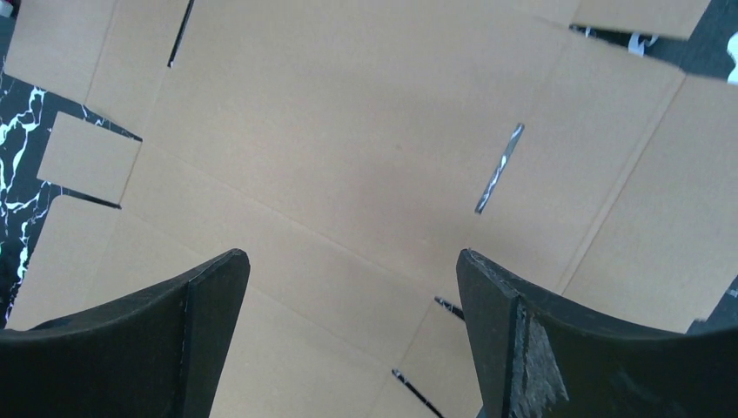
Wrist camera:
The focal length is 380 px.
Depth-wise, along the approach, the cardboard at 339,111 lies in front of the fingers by 13.6 cm.
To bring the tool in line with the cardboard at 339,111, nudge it left.
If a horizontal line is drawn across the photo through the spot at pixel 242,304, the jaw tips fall above it.
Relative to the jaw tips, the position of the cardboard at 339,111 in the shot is higher.
